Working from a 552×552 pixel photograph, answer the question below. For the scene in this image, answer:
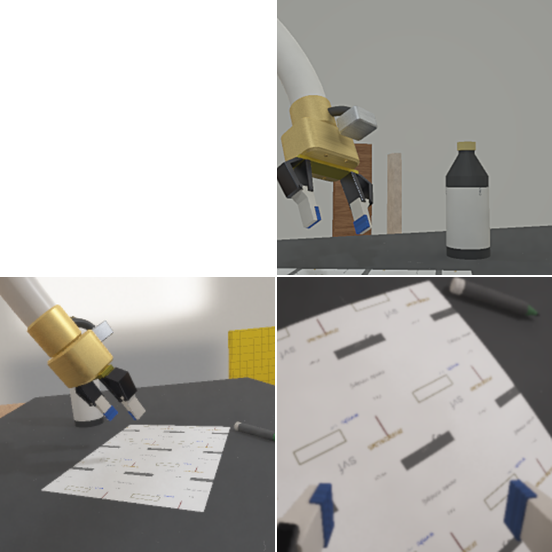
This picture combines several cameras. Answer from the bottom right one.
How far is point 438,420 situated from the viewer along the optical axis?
0.668 ft

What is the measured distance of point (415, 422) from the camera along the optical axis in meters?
0.198

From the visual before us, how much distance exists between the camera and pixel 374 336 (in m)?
0.216

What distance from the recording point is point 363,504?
6.62 inches

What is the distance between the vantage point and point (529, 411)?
23.0cm

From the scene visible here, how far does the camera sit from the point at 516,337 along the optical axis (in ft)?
0.857

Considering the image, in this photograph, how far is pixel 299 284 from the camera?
0.708ft
